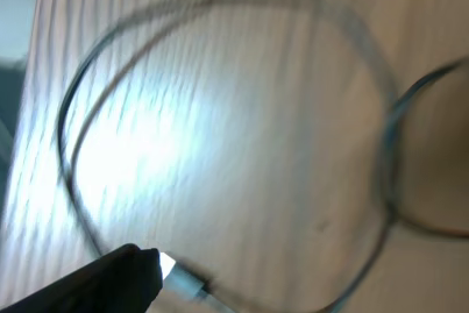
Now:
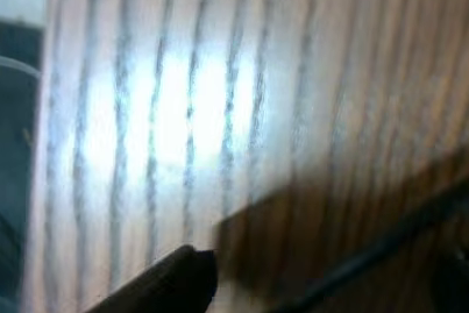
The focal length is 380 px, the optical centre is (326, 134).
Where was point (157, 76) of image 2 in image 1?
[82, 8]
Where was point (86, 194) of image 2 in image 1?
[52, 55]
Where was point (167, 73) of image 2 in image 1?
[85, 7]
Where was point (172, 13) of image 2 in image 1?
out of view
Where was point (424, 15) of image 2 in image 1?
out of view
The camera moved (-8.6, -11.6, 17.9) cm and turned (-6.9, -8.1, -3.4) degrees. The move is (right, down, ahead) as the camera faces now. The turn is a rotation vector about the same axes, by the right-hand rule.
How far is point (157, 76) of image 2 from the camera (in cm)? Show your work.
Same point in image 1: (82, 8)
Lens distortion: small
Without the rotation = (82, 8) rotated by (6.9, 8.1, 3.4) degrees = (151, -46)
Parallax in y = -46 - 76 = -122 px
Pixels from centre = -46 - 134 = -180 px
Depth = (focal length × move down - pixels from centre × move ahead) / parallax = (380 × (-11.6) - (-180) × 17.9) / (-122) = (-4408 - (-3222)) / (-122) = -1186 / (-122) = 9.7 cm
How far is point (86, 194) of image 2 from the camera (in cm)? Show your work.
Same point in image 1: (52, 55)
Lens distortion: small
Without the rotation = (52, 55) rotated by (6.9, 8.1, 3.4) degrees = (125, 1)
Parallax in y = 1 - 194 = -193 px
Pixels from centre = 1 - 134 = -133 px
Depth = (focal length × move down - pixels from centre × move ahead) / parallax = (380 × (-11.6) - (-133) × 17.9) / (-193) = (-4408 - (-2380.7)) / (-193) = -2027.3 / (-193) = 10.5 cm
